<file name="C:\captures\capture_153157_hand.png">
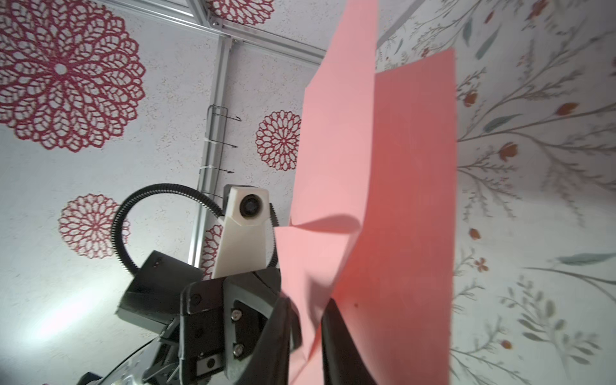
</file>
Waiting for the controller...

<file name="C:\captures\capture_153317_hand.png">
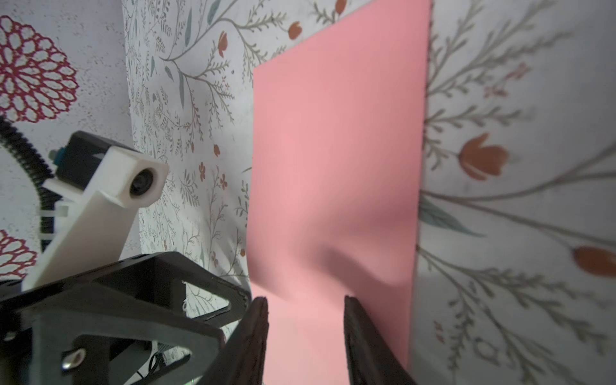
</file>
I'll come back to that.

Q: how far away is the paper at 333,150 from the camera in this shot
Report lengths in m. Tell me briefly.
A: Looks like 0.096 metres.
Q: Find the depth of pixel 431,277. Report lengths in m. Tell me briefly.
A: Roughly 0.073 metres.
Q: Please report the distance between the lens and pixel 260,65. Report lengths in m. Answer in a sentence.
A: Pixel 260,65 sits about 0.128 metres away.
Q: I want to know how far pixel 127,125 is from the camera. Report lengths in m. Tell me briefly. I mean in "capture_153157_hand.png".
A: Approximately 0.568 metres.
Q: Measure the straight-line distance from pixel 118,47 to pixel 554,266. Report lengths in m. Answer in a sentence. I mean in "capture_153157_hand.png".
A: I get 0.855 metres.
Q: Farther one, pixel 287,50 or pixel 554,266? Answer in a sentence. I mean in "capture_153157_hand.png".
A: It would be pixel 287,50.
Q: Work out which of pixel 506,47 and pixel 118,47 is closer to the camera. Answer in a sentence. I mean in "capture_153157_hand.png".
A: Pixel 506,47 is nearer the lens.
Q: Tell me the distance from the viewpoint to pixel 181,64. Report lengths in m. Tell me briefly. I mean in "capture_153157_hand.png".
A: Approximately 0.578 metres.
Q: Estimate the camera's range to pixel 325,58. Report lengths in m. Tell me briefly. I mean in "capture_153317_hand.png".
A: Around 0.095 metres.
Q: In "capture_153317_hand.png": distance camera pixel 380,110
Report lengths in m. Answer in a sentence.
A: That's 0.080 metres.
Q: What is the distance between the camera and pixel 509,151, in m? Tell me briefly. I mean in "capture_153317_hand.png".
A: Somewhere near 0.057 metres.
